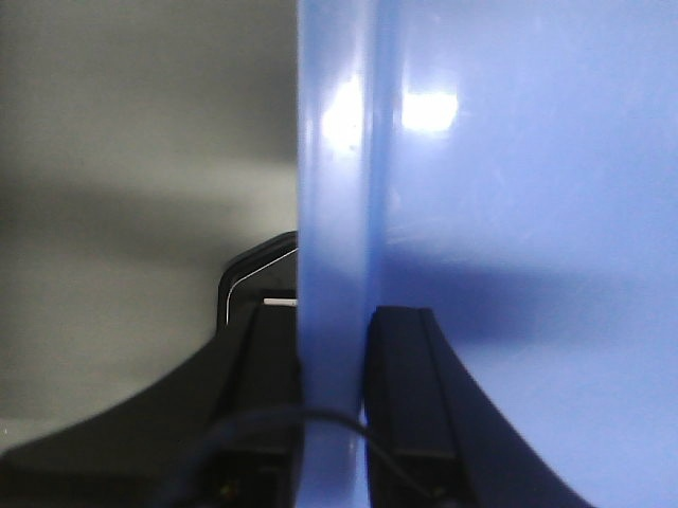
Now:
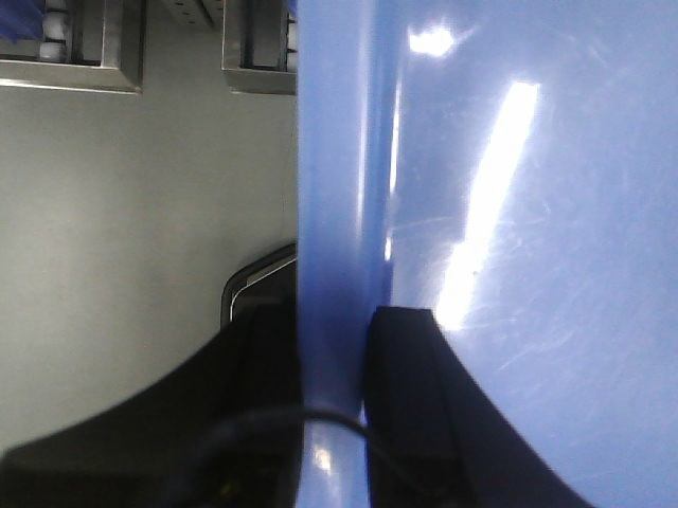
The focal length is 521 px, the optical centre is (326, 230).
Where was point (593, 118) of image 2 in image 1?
[640, 111]
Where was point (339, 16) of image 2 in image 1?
out of view
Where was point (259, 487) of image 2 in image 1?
on the gripper
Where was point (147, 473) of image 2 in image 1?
on the gripper
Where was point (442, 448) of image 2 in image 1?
on the gripper
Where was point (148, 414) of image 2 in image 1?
on the gripper
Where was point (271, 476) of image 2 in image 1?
on the gripper
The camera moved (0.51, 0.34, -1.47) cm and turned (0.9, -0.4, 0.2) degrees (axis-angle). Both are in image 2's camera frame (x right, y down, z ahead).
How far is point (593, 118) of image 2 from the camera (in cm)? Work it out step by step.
Same point in image 1: (640, 111)
Lens distortion: small
Corrected for the turn = (640, 111) rotated by (-0.9, 0.4, -0.2) degrees = (643, 118)
Disparity in x = 643 - 593 = 50 px
Pixels from centre = 643 - 326 = 317 px
Depth = (focal length * move right - pixels from centre * move ahead) / disparity = (521 * 0.51 - 317 * (-1.47)) / 50 = (265.71 - (-465.99)) / 50 = 731.7 / 50 = 14.6 cm
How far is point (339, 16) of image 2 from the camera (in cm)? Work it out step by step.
Same point in image 1: out of view, so can't triangulate
Depth by eye ~ 11.3 cm
